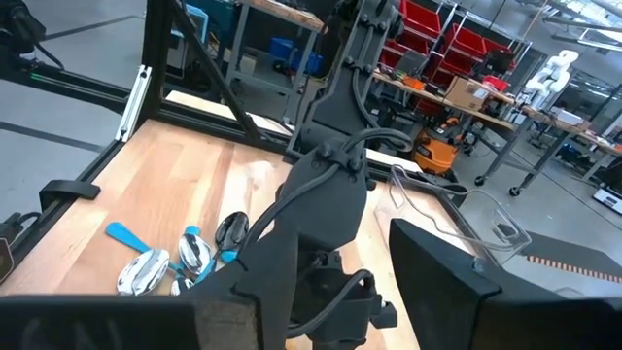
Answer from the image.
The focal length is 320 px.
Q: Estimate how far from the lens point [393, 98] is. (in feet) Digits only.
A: 11.1
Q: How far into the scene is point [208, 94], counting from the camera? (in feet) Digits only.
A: 7.8
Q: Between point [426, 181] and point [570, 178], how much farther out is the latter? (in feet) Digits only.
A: 13.8
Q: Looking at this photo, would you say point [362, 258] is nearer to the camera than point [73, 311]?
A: no
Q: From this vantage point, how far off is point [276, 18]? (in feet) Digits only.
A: 9.1
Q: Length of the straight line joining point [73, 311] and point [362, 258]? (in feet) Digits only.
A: 1.7
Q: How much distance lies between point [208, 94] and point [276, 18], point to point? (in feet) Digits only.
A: 3.2
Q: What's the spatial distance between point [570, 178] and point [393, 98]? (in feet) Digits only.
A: 12.5
